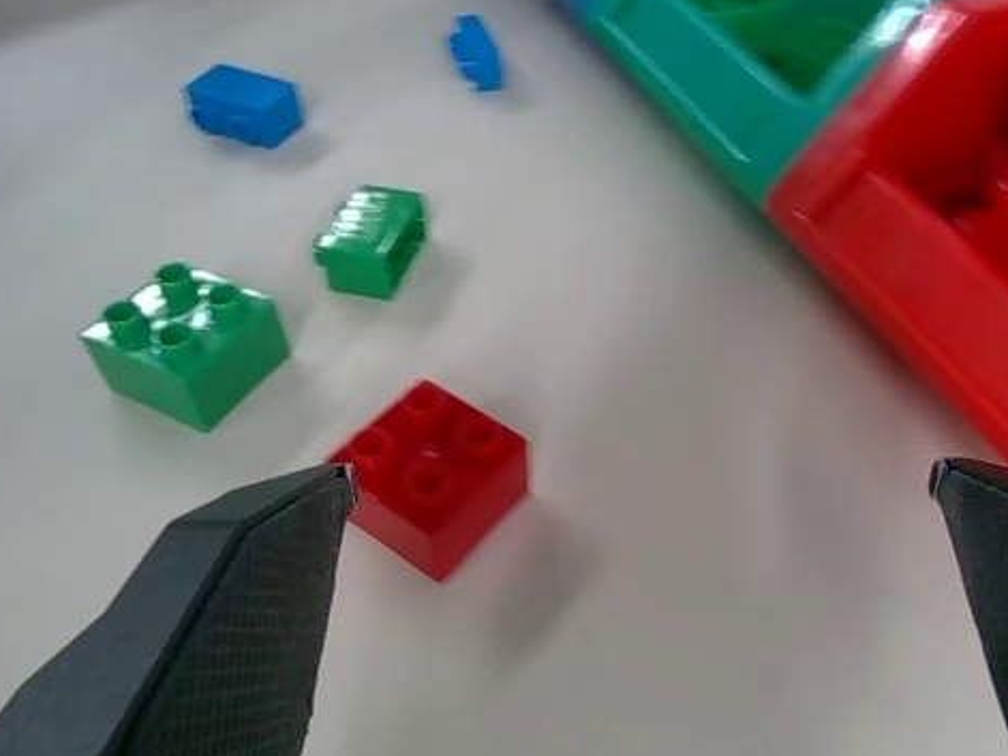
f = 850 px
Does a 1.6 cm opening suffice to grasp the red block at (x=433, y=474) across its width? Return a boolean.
False
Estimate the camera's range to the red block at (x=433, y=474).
The depth is 6.9 in.
